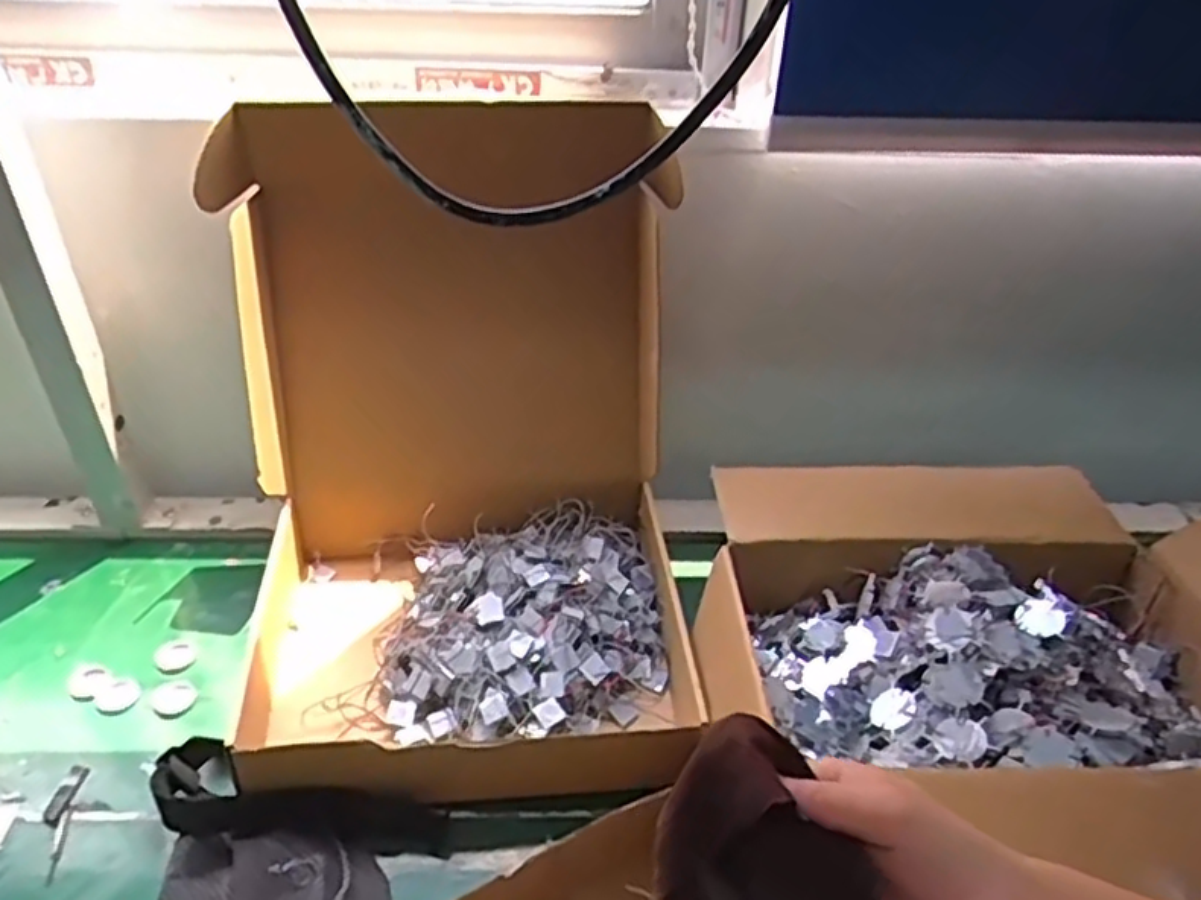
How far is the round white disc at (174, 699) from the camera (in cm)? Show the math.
Edge pixels: (150, 697), (197, 697)
True span: about 4.0 cm
Apparent span = 197 - 150 = 47 px
Focal length: about 880 px
Distance = focal length * true span / apparent span = 880 * 4.0 / 47 = 74.9 cm
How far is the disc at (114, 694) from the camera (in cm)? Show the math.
Edge pixels: (97, 710), (138, 683)
True span: about 4.1 cm
Apparent span = sqrt((138 - 97)^2 + (710 - 683)^2) = 49 px
Distance = focal length * true span / apparent span = 880 * 4.1 / 49 = 73.6 cm
